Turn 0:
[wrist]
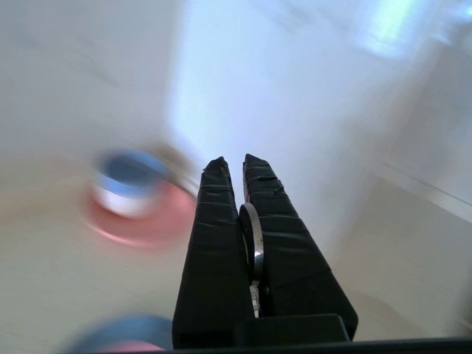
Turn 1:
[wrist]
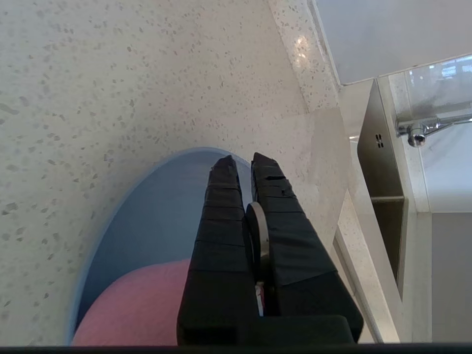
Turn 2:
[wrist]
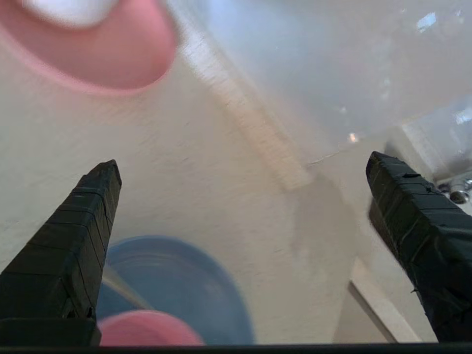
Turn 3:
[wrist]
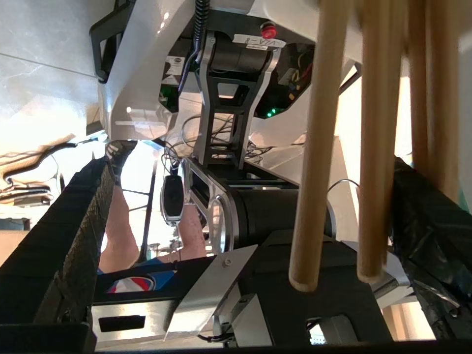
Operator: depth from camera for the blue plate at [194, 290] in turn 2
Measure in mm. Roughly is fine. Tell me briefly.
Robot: 283 millimeters.
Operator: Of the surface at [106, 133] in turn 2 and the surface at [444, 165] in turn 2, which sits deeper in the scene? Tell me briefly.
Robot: My answer is the surface at [444, 165] in turn 2.
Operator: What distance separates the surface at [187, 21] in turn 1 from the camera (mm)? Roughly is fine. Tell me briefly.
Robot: It's roughly 227 millimeters from the lens.
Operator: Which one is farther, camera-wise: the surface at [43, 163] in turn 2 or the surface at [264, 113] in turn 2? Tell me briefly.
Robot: The surface at [264, 113] in turn 2 is further.
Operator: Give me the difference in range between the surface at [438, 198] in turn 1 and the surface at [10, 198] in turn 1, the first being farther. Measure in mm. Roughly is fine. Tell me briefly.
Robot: About 1010 millimeters further away.
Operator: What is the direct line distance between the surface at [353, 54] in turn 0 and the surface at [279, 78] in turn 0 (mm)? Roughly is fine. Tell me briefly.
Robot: It comes to 104 millimeters.
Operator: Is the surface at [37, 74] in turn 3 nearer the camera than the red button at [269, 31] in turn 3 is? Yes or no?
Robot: No.
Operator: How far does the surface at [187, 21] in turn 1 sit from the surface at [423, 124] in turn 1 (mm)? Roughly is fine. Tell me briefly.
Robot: I get 887 millimeters.
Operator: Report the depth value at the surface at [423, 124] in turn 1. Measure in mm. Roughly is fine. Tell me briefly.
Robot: It's 923 millimeters away.
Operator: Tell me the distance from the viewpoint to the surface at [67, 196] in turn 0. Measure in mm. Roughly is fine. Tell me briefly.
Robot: I'd say 553 millimeters.
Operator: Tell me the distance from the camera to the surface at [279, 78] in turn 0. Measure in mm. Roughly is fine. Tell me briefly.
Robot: 435 millimeters.
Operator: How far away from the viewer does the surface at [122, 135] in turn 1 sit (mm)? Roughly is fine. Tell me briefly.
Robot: Somewhere near 181 millimeters.
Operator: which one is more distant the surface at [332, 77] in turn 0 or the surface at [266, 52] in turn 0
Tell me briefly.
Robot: The farther one is the surface at [266, 52] in turn 0.
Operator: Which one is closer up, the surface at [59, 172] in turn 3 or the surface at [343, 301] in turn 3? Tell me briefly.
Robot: The closer one is the surface at [343, 301] in turn 3.
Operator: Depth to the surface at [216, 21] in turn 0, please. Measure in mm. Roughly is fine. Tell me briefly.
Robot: Roughly 496 millimeters.
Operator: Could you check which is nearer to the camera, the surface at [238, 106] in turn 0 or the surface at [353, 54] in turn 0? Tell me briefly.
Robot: The surface at [353, 54] in turn 0 is in front.
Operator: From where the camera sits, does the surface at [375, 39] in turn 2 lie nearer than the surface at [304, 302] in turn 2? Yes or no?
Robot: Yes.
